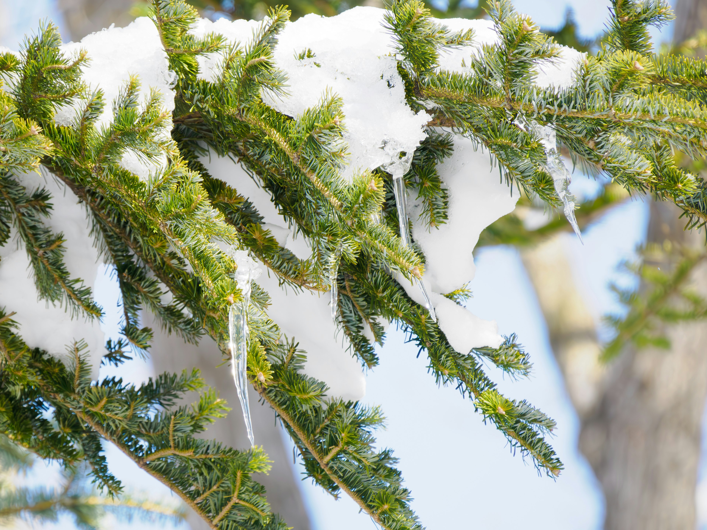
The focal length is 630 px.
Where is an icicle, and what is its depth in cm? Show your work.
Pixel: (241, 333)
Edge pixels: (241, 251), (251, 444)
Size in pixels = sqrt((251 - 241)**2 + (444 - 251)**2) = 193 px
Physical size ~ 15.5 cm
Depth = focal length * physical size / size in pixels = 630 * 15.5 / 193 = 50.6 cm
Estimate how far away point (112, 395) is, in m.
0.65
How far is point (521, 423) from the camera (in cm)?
58.9
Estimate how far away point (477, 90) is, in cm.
52.9
